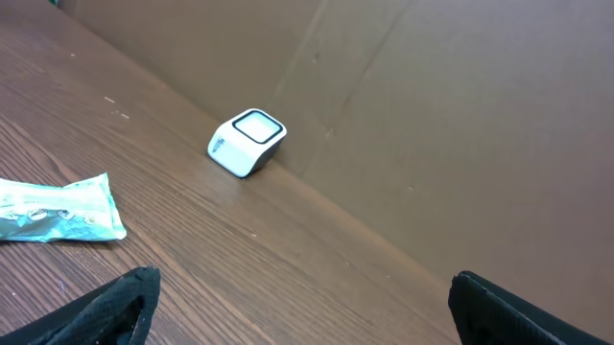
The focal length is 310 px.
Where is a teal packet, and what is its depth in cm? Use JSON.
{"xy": [58, 213], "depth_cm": 26.4}
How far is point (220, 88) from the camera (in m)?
0.727
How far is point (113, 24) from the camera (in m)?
0.805
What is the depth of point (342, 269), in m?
0.469
